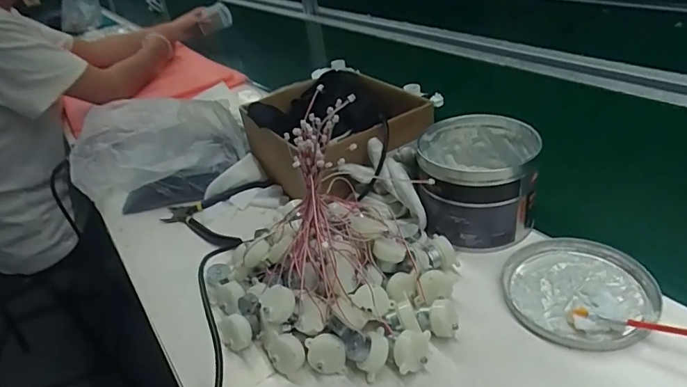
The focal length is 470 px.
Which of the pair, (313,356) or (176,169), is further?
(176,169)

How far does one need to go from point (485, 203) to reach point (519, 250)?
0.064 meters

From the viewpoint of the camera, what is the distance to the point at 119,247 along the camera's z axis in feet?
1.988

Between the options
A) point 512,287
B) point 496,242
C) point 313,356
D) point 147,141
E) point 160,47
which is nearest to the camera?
point 313,356

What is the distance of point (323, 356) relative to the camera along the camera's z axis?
0.391 meters

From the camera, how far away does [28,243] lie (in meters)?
0.968

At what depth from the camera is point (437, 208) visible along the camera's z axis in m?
0.499

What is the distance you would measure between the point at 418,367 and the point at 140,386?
1.016 metres

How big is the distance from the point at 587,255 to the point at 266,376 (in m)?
0.328

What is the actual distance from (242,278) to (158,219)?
0.704 feet

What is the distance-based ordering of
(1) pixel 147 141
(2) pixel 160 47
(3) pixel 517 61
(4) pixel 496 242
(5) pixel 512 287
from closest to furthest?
(5) pixel 512 287 → (4) pixel 496 242 → (1) pixel 147 141 → (3) pixel 517 61 → (2) pixel 160 47

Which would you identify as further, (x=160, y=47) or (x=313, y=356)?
(x=160, y=47)

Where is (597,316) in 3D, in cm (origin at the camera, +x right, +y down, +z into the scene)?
(21.7, 10.5, 39.9)

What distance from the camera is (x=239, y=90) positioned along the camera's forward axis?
1003mm

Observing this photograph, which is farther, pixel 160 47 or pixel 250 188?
pixel 160 47

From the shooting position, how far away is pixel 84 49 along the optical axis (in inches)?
42.58

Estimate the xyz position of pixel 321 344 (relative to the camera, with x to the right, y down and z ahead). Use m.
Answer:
(-0.018, 0.127, 0.391)

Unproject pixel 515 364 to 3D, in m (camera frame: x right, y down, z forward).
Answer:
(0.140, 0.139, 0.381)

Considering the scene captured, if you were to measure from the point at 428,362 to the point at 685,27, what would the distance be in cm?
117.2

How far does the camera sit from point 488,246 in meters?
0.497

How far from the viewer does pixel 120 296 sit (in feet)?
3.684

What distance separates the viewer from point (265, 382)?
404 mm

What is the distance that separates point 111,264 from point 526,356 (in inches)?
38.66
